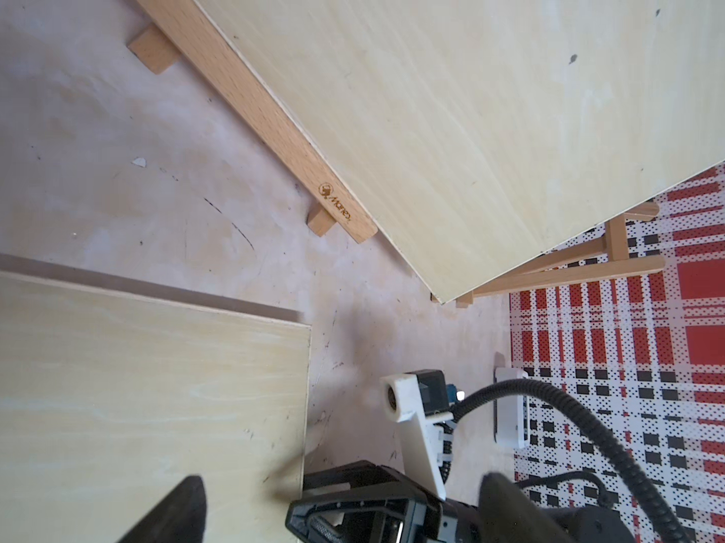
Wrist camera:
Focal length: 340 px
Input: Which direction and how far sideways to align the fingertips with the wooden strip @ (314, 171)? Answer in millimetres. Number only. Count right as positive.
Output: -19
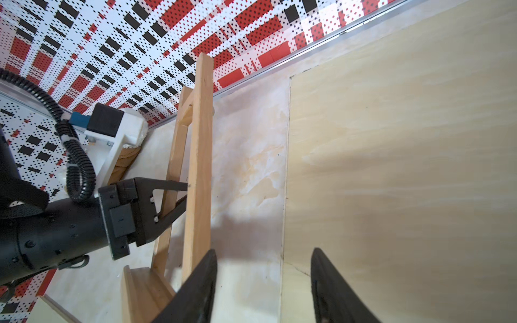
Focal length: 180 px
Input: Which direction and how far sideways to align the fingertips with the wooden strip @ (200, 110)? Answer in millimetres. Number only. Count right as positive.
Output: -57
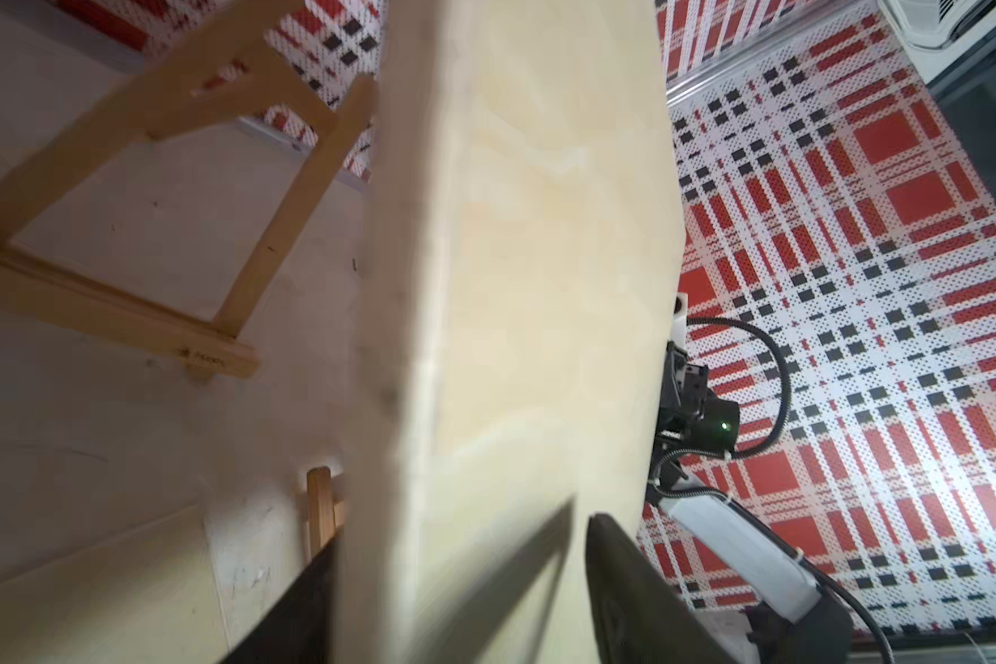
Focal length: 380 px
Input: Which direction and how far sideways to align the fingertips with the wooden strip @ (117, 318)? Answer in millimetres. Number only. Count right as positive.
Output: -235
